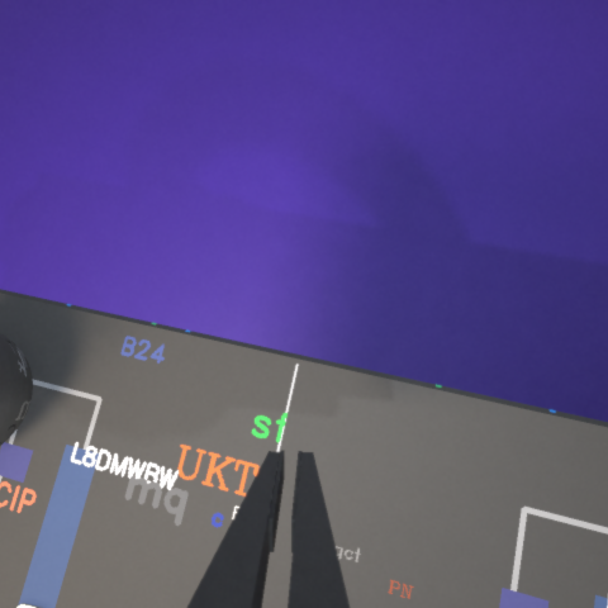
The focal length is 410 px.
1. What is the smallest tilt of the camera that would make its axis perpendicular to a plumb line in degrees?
76
